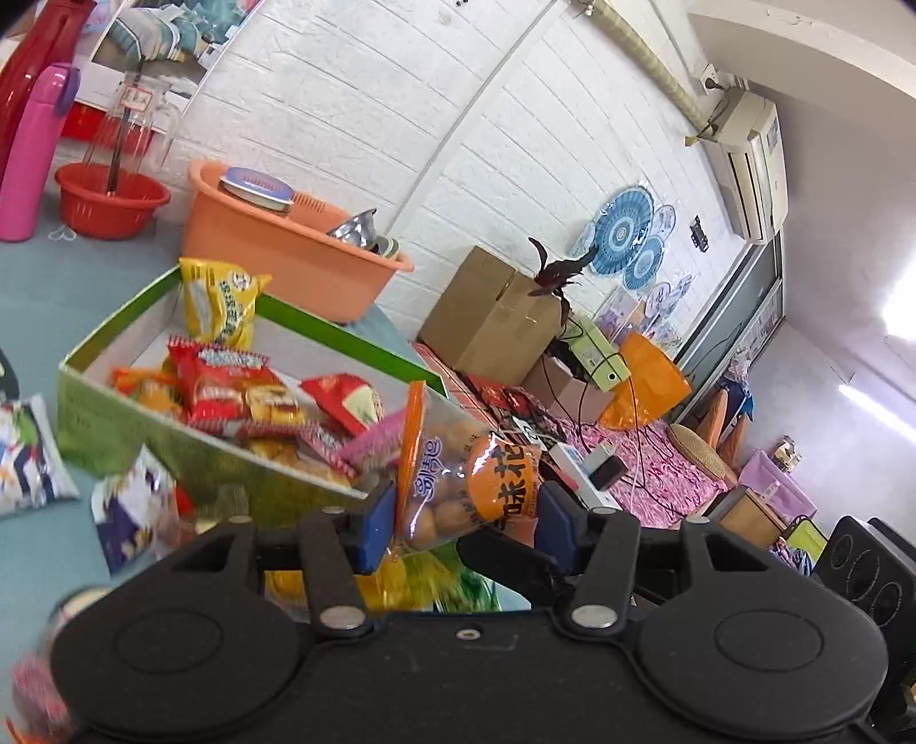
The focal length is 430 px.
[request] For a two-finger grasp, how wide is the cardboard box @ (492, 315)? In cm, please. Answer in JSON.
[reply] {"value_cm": 27.3}
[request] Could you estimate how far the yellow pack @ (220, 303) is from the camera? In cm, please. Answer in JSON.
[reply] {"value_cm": 27.9}
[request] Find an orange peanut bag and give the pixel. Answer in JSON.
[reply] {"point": [458, 475]}
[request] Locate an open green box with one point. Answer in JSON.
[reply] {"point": [343, 338]}
